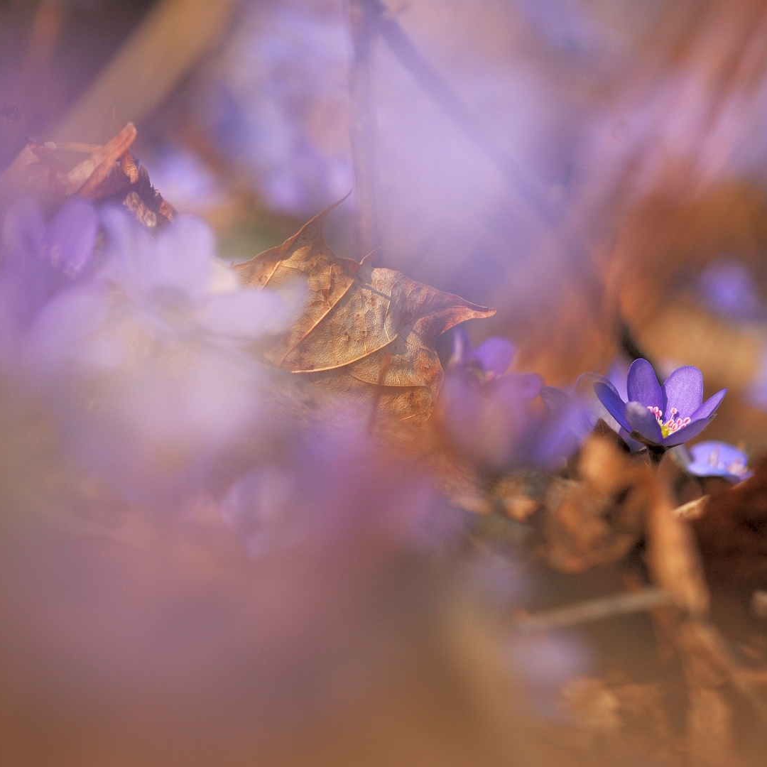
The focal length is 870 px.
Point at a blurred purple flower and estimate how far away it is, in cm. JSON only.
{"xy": [154, 356], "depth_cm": 9.0}
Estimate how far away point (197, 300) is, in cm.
9.7
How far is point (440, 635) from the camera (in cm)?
8.1
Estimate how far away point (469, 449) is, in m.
0.097
